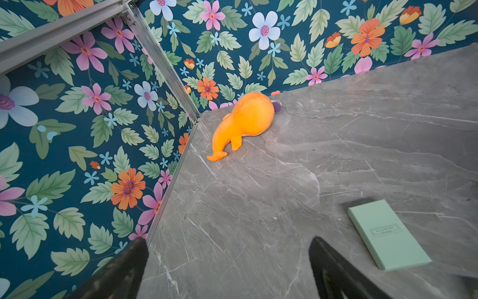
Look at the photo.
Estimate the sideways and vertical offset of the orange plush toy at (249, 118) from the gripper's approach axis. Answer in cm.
Right by 4.9 centimeters, down by 4.2 centimeters.
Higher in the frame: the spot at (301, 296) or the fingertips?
The fingertips.
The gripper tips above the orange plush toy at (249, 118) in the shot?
No.
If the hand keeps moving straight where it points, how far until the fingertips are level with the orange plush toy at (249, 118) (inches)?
14.3 inches.
